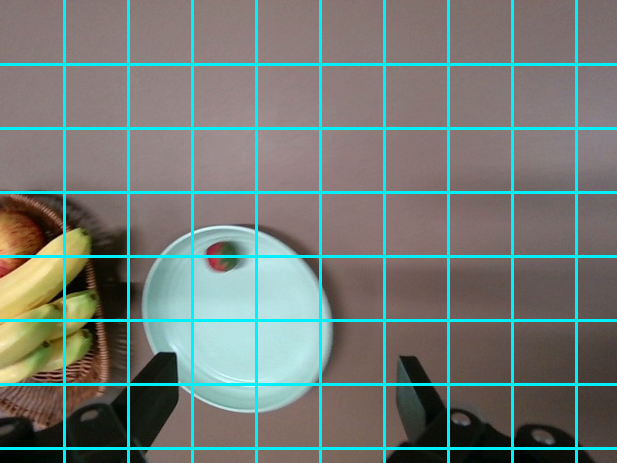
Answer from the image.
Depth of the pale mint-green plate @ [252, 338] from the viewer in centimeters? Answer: 39.6
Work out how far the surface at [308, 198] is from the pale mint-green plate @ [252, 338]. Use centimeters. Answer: 16.0
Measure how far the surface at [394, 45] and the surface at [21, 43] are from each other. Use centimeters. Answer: 38.3
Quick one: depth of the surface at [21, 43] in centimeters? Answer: 38.9
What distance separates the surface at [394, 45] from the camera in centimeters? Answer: 32.1
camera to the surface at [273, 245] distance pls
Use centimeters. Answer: 35.7
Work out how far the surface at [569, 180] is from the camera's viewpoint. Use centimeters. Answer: 31.4
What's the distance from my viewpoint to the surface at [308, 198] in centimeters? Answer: 36.1
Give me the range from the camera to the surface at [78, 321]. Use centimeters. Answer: 36.8
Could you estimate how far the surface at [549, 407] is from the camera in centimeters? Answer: 35.2
